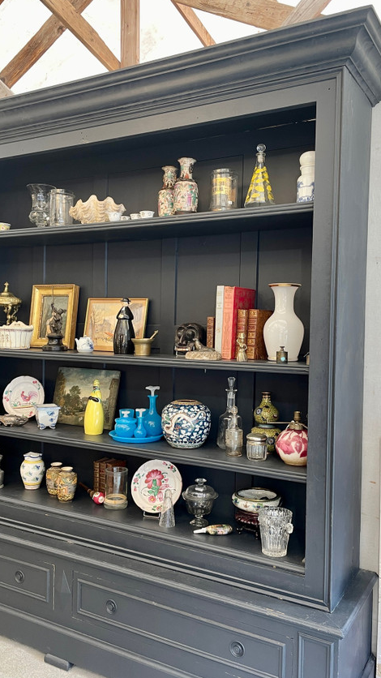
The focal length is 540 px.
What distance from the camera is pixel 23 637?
2.23 metres

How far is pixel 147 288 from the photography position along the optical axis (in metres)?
2.46

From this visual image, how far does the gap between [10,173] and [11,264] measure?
48 cm

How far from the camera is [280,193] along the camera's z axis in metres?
2.13

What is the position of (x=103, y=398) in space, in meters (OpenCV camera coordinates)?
(-0.41, 0.28, 2.54)

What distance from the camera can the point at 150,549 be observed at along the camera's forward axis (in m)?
2.04

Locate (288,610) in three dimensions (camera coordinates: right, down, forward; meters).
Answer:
(0.31, 0.85, 1.71)

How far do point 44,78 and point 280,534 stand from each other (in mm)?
2825

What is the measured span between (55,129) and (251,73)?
0.89 metres

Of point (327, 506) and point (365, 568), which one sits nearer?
point (327, 506)

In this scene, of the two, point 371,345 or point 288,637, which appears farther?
point 371,345

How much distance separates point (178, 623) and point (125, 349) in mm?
1052

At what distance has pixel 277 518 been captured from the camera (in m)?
1.87

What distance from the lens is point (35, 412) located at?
267 centimetres

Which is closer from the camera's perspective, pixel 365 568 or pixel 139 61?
pixel 365 568

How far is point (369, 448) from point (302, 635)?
704 millimetres

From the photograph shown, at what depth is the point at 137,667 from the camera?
1949 mm

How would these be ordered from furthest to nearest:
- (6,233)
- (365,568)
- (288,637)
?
(6,233), (365,568), (288,637)

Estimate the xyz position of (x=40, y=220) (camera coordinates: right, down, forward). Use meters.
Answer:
(-0.70, -0.55, 2.53)

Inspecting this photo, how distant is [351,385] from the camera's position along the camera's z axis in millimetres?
1865

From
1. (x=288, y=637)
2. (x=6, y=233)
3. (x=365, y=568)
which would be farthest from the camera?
(x=6, y=233)

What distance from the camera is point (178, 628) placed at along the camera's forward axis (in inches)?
74.0

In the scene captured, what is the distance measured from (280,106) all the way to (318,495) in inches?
49.5
